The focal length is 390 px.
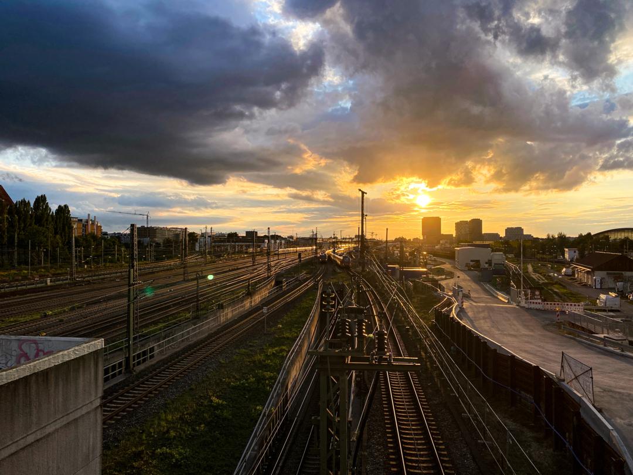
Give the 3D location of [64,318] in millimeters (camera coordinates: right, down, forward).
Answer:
(-19053, 6130, 29406)

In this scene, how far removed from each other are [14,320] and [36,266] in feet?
153

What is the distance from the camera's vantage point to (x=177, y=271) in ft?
209

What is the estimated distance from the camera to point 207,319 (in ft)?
104

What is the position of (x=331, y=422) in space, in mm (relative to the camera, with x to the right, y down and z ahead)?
(528, 6533, 13758)

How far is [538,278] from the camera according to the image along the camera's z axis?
6769 cm

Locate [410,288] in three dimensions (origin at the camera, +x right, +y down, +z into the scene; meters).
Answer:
(13.81, 7.45, 57.19)

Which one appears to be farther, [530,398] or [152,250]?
[152,250]

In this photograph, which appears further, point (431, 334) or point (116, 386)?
point (431, 334)

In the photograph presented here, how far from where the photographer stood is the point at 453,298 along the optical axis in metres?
43.3

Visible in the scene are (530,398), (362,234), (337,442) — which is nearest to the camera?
(337,442)

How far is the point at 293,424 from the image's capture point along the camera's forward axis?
16.3 meters

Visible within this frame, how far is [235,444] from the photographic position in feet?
47.4

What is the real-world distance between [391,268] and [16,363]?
7267 centimetres

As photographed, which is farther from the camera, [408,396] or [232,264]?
[232,264]

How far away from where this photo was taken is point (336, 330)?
11.7 meters

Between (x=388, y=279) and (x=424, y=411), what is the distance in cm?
4838

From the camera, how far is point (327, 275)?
7938 cm

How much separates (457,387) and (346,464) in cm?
1141

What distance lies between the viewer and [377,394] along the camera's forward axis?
20.0 meters

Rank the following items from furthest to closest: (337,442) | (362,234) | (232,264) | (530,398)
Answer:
(232,264)
(362,234)
(530,398)
(337,442)

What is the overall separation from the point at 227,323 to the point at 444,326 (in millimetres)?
18756

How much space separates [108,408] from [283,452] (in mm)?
7972
